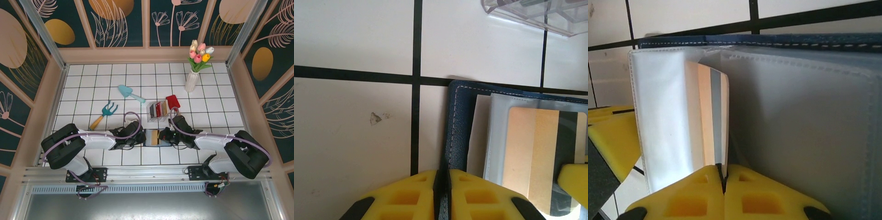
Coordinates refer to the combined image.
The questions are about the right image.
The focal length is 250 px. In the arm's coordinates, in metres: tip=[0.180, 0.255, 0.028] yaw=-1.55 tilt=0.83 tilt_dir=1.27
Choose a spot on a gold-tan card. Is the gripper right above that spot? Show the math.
Gold-tan card: pixel (709, 117)
Spot straight below the gripper: (744, 168)
Offset right in the image: about -0.019 m
Offset up in the image: about 0.016 m
Image right, in the arm's axes = (cos(yaw), sin(yaw)) = (cos(-1.55), sin(-1.55)) = (0.021, -1.000)
Image up, in the arm's axes = (-sin(yaw), cos(yaw)) = (1.000, 0.021)
Move = offset right * image right + offset up * image up = -0.019 * (0.021, -1.000) + 0.016 * (1.000, 0.021) = (0.016, 0.019) m
Target = tip + move = (0.180, 0.255) + (0.016, 0.019) = (0.196, 0.274) m
Length of the move = sqrt(0.016^2 + 0.019^2) = 0.025 m
Lined up (within 0.02 m)? 0.025 >= 0.02, so no
